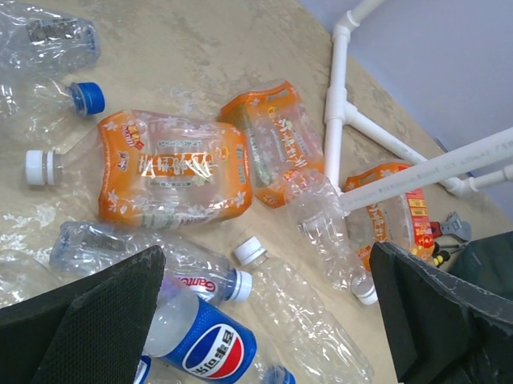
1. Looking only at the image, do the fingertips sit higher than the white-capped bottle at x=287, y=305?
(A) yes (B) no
(A) yes
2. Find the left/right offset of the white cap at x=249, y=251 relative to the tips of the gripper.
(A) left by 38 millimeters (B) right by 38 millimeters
(A) left by 38 millimeters
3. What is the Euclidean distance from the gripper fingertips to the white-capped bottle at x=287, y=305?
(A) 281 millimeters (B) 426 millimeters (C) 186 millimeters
(A) 281 millimeters
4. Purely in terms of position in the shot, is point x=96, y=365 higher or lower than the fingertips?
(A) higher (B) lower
(B) lower
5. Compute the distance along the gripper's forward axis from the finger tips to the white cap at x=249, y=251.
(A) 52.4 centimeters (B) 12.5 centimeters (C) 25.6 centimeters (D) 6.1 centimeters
(B) 12.5 centimeters
